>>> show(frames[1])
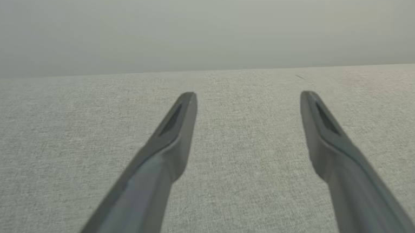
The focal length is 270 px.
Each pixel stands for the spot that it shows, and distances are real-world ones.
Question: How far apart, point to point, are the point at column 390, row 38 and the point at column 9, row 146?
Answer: Between the point at column 390, row 38 and the point at column 9, row 146, the distance is 758 millimetres.

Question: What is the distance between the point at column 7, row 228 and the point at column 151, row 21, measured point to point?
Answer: The direct distance between the point at column 7, row 228 and the point at column 151, row 21 works out to 435 millimetres.

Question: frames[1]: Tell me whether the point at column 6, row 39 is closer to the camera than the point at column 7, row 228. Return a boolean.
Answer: False

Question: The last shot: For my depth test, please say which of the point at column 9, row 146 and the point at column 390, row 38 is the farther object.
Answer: Of the point at column 9, row 146 and the point at column 390, row 38, the camera is farther from the point at column 390, row 38.

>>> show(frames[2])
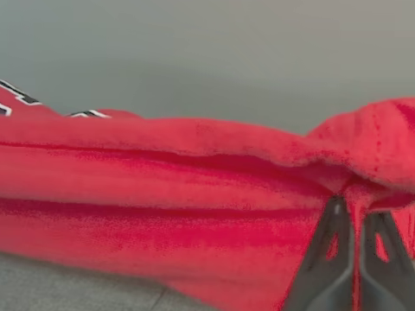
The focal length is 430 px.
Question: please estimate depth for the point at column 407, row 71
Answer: The point at column 407, row 71 appears at a camera distance of 320 millimetres.

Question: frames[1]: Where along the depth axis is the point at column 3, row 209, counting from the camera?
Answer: The camera is separated from the point at column 3, row 209 by 198 millimetres.

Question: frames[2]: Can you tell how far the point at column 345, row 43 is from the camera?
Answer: The camera depth at the point at column 345, row 43 is 328 millimetres.

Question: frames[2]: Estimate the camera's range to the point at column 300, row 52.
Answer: The point at column 300, row 52 appears at a camera distance of 357 millimetres.

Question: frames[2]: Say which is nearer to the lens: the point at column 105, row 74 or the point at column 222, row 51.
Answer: Of the point at column 105, row 74 and the point at column 222, row 51, the one in front from the camera's view is the point at column 222, row 51.

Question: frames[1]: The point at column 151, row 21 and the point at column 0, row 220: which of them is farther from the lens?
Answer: Depth comparison of the point at column 151, row 21 and the point at column 0, row 220: the farther is the point at column 151, row 21.

